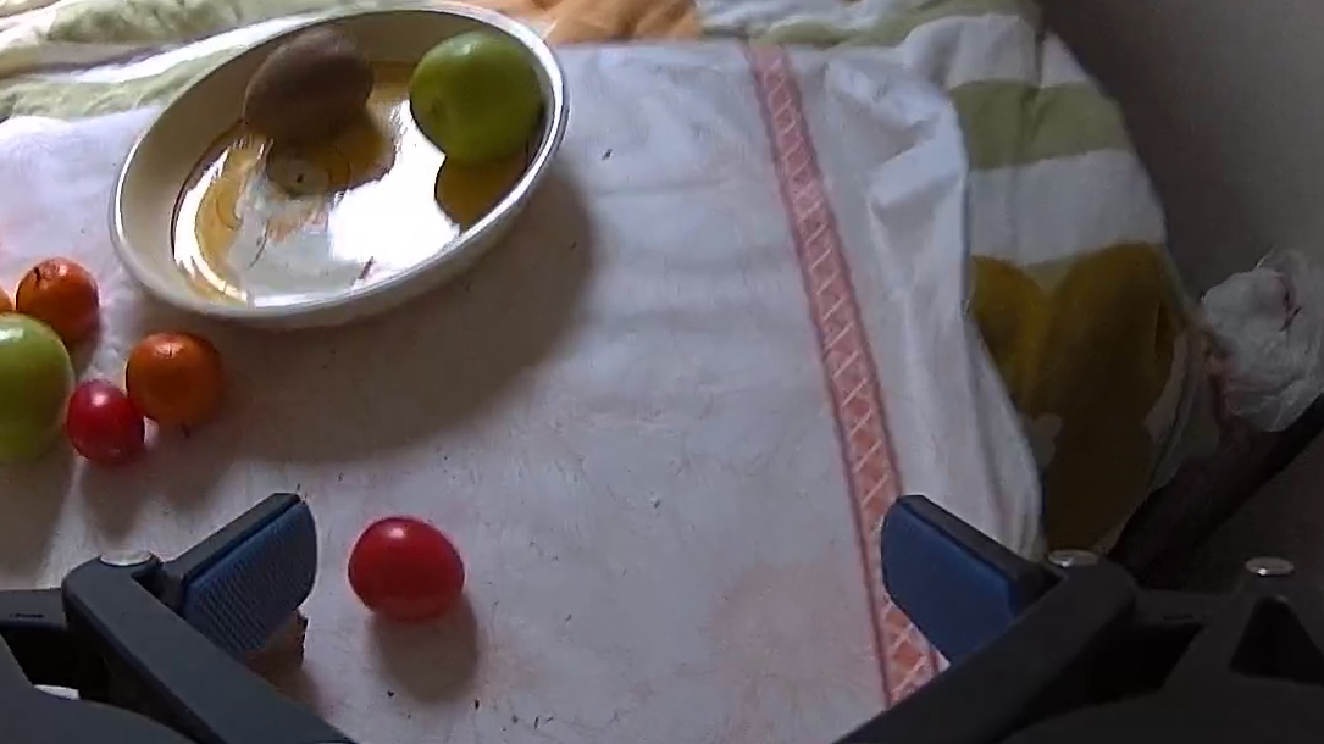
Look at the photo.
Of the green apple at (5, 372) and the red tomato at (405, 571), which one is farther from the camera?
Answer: the green apple
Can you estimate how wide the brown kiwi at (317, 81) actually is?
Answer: 5.9 centimetres
